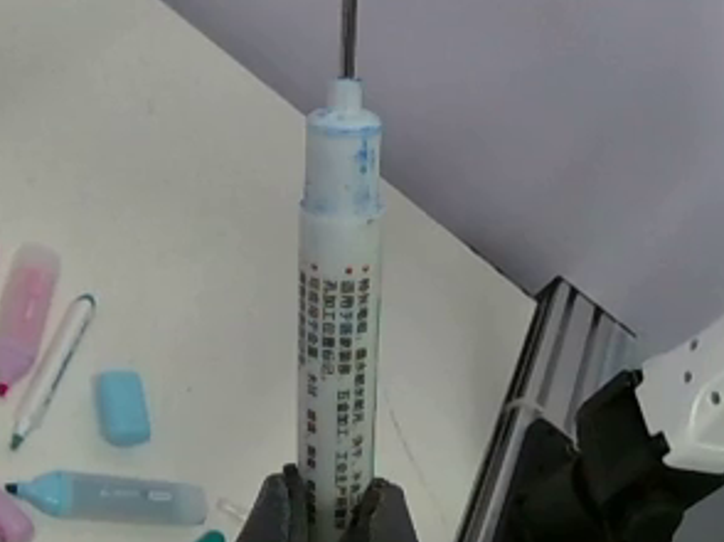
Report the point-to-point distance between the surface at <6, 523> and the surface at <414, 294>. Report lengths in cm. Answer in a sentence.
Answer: From the surface at <6, 523> to the surface at <414, 294> it is 38.6 cm.
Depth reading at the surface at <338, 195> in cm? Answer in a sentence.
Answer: By my estimate, the surface at <338, 195> is 12.4 cm from the camera.
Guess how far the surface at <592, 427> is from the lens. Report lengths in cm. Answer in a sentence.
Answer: In this image, the depth of the surface at <592, 427> is roughly 57.6 cm.
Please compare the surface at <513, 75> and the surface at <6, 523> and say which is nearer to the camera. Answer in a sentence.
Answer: In the comparison between the surface at <513, 75> and the surface at <6, 523>, the closer to the camera is the surface at <6, 523>.
